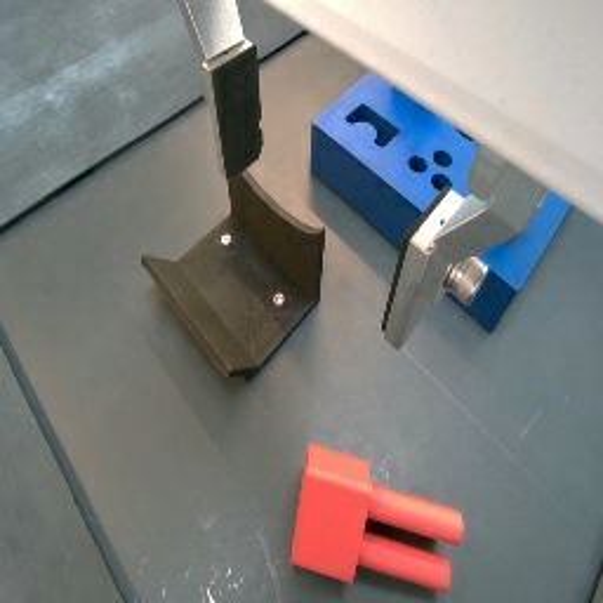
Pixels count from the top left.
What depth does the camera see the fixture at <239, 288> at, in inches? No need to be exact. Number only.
13
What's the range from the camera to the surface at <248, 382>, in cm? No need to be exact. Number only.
31
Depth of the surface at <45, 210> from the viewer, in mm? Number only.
392
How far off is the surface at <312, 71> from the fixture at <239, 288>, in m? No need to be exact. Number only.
0.29
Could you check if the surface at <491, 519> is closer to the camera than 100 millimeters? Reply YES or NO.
NO.
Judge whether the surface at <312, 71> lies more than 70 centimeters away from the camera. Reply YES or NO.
NO.
